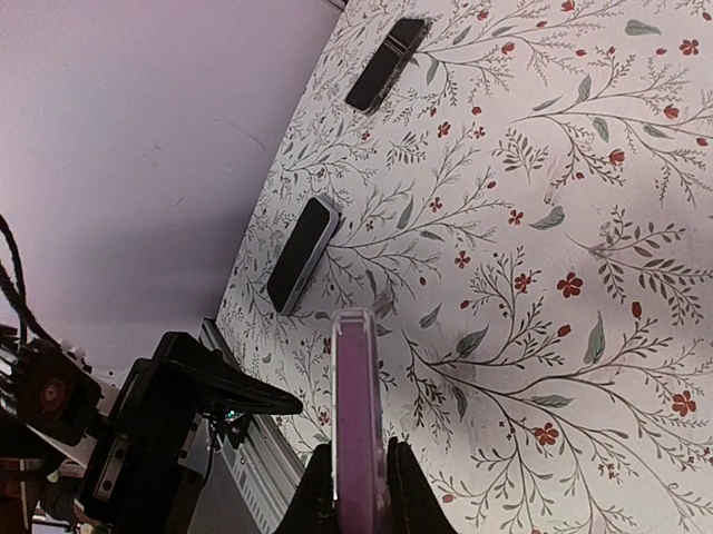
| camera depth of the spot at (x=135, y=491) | 15.6 centimeters |
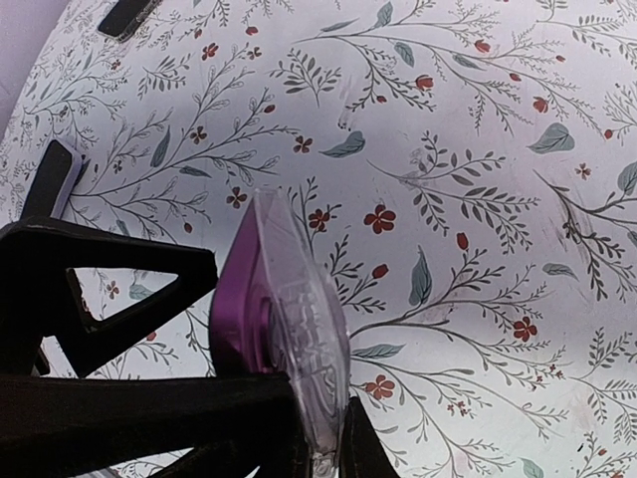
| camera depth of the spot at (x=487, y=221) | 17.4 centimeters |
